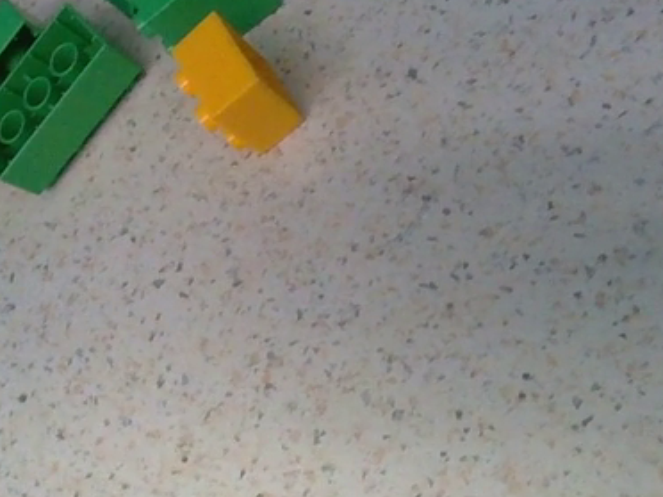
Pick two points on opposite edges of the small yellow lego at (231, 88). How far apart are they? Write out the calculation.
Physical span: about 4.2 cm
Opposite edges: (186, 37), (278, 141)
Span in the image = sqrt((278 - 186)^2 + (141 - 37)^2) = 139 px
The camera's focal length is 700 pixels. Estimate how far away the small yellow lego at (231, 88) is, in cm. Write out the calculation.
Depth = focal length * physical span / span in the image = 700 * 4.2 / 139 = 21.2 cm
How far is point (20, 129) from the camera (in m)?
0.254
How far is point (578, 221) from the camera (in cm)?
19.0
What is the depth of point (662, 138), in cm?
18.5
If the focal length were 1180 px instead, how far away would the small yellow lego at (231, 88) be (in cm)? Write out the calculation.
Depth = focal length * physical span / span in the image = 1180 * 4.2 / 139 = 35.7 cm
